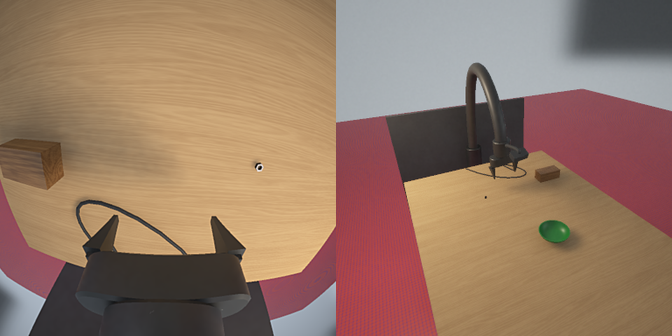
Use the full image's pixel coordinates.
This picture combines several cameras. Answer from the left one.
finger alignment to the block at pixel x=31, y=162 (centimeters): left by 16, up by 6
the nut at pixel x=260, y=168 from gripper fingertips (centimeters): 13
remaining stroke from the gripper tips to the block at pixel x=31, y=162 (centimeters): 2
